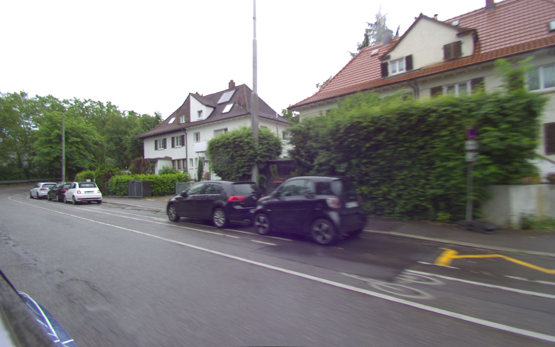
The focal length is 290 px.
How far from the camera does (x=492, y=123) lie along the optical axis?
7.15 meters

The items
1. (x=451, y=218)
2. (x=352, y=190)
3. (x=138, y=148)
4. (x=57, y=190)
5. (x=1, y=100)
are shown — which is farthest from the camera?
(x=1, y=100)

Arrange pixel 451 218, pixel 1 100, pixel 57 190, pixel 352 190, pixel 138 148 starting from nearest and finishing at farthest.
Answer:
pixel 352 190 < pixel 451 218 < pixel 57 190 < pixel 138 148 < pixel 1 100

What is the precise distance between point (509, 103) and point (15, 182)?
69929mm

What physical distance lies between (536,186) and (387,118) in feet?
13.9

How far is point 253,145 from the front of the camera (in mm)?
12536

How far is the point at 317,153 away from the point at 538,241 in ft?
21.4

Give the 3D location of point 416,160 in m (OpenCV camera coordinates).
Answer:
(4.23, -0.33, 8.52)

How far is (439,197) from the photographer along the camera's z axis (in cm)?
813

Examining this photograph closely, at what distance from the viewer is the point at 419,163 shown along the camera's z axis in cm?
851

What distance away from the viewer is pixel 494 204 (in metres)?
7.53

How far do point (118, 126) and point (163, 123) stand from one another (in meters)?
24.1

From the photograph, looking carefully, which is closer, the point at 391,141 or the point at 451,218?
the point at 451,218

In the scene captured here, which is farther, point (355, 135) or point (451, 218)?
point (355, 135)

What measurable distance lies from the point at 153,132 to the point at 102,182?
42.3ft

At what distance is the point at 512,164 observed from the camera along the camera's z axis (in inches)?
278

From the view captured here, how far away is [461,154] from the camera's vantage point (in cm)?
758

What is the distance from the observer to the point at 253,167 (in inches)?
500

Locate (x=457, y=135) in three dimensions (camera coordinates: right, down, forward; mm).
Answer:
(4882, -951, 7657)

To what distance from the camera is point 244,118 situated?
27.7 meters

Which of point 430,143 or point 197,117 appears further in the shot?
point 197,117

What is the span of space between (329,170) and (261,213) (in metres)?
3.65

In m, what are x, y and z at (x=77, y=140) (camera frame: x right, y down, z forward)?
(-26.37, -4.22, 38.86)
